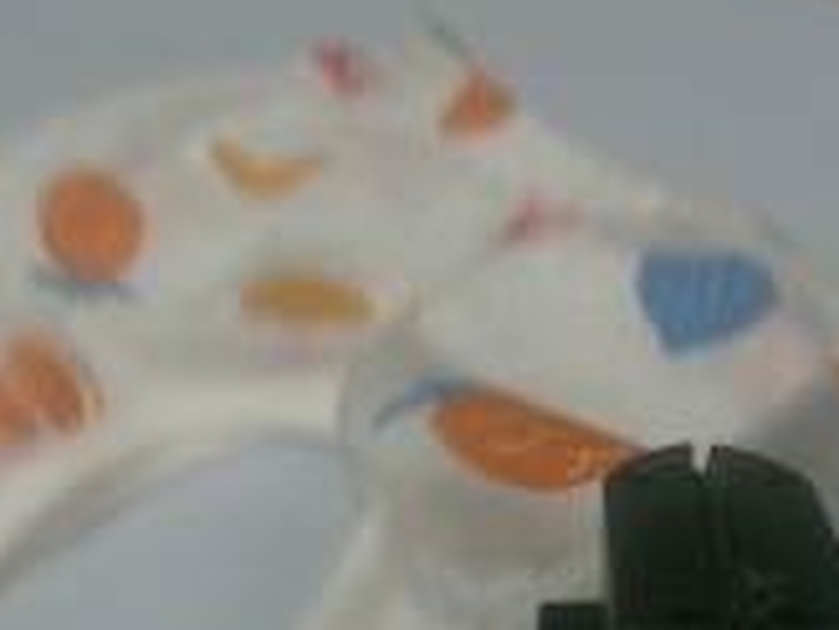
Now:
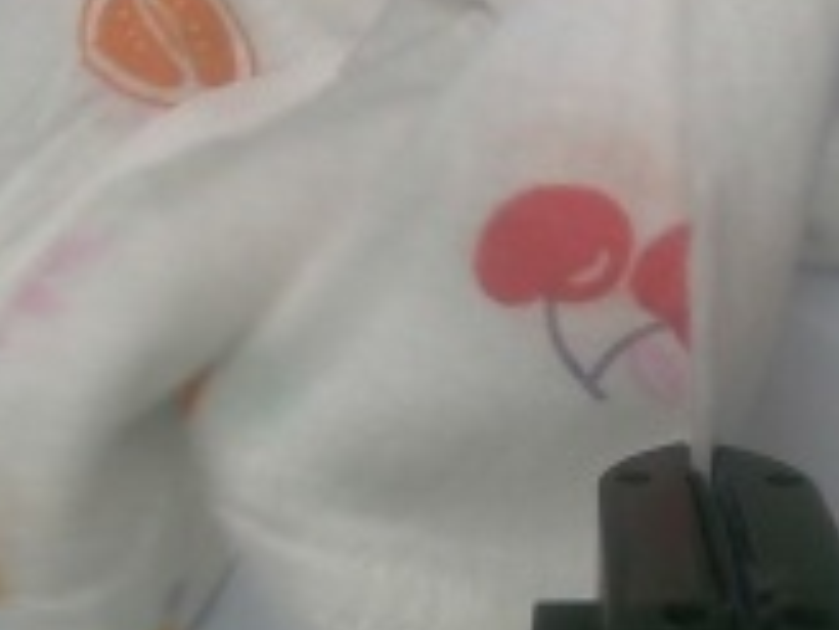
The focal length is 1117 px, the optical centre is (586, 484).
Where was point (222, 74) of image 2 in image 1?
[73, 423]
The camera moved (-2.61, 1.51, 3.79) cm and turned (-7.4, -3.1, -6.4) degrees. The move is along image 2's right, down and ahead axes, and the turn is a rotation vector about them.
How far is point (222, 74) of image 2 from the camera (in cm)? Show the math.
In image 1: (73, 423)
Lens distortion: small
Corrected for the turn = (73, 423) rotated by (7.4, 3.1, 6.4) degrees = (154, 226)
Parallax in y = 226 - 74 = 152 px
Pixels from centre = 226 - 484 = -258 px
Depth = (focal length * move down - pixels from centre * move ahead) / parallax = (1117 * 1.51 - (-258) * 3.79) / 152 = (1686.67 - (-977.82)) / 152 = 2664.49 / 152 = 17.5 cm
